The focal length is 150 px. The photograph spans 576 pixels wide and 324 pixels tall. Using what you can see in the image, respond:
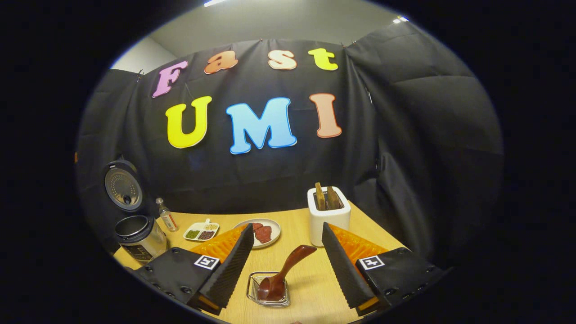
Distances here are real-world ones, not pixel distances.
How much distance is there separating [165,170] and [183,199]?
0.780ft

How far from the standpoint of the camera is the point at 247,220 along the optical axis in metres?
0.569

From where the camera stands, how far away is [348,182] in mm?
817

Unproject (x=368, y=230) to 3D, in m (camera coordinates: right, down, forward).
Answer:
(0.288, 0.269, 0.413)

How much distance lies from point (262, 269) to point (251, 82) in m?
0.979

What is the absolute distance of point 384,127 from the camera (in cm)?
71.1

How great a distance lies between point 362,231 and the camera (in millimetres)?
419

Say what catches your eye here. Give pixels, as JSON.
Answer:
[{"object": "wooden spoon", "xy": [282, 272]}, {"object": "small wire-and-glass chopstick holder", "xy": [282, 302]}, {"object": "tabletop", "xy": [306, 297]}]

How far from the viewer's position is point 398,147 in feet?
2.113

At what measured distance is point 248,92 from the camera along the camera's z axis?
699mm

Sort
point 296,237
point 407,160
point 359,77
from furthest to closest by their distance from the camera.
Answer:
1. point 359,77
2. point 407,160
3. point 296,237

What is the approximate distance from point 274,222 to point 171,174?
706 mm

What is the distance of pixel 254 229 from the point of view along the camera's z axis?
51.5 centimetres

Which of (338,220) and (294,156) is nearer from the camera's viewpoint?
(338,220)

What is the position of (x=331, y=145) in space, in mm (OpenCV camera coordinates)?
(237, -124, 782)

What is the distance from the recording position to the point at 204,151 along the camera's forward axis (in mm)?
696

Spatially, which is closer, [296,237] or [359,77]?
[296,237]

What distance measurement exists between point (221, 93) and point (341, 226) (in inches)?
35.98
